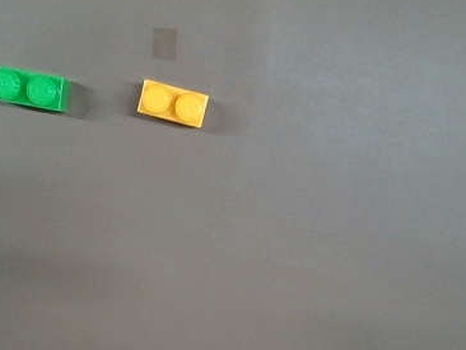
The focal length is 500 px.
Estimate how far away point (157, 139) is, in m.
0.50
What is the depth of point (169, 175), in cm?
50.9
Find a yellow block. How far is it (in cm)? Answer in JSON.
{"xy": [164, 101], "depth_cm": 44.8}
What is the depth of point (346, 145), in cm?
50.8
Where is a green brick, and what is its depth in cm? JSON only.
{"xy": [31, 88], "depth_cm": 43.8}
